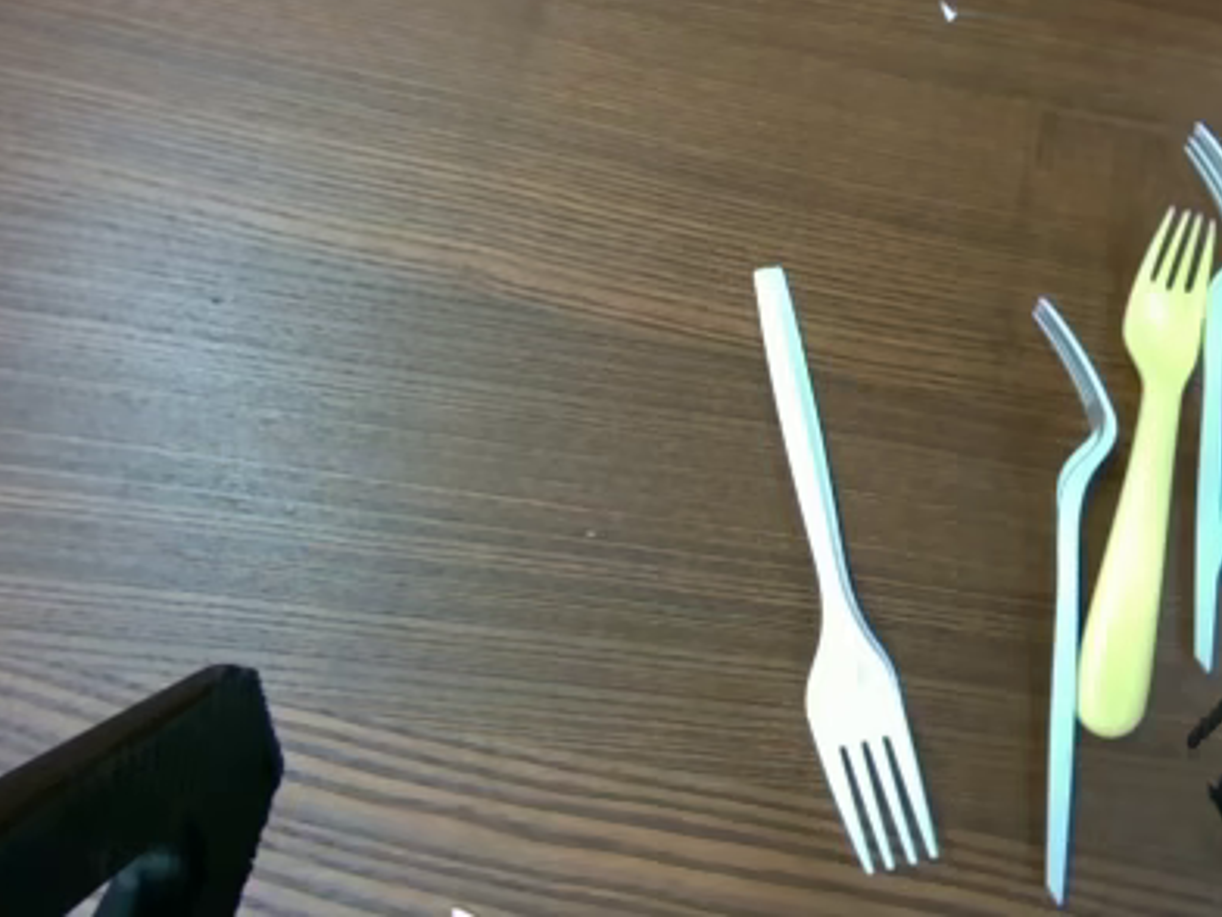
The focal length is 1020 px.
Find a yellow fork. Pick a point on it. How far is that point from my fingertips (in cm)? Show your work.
Where the fingertips would meet: pixel (748, 716), depth ≈ 9.5 cm
Yellow fork: pixel (1170, 291), depth ≈ 31.8 cm
Forward = object depth - fingertip depth = 31.8 - 9.5 = 22.3 cm
Right of the fingertips ≈ 13.1 cm
Down from the fingertips ≈ -5.5 cm
Straight-line distance = √(forward² + right² + down²) = √(22.3² + 13.1² + (-5.5)²) = 26.4 cm
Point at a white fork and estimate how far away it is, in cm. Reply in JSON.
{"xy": [858, 718], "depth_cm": 27.8}
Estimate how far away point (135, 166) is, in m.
0.29
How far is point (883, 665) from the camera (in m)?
0.28
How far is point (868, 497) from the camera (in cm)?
29.6
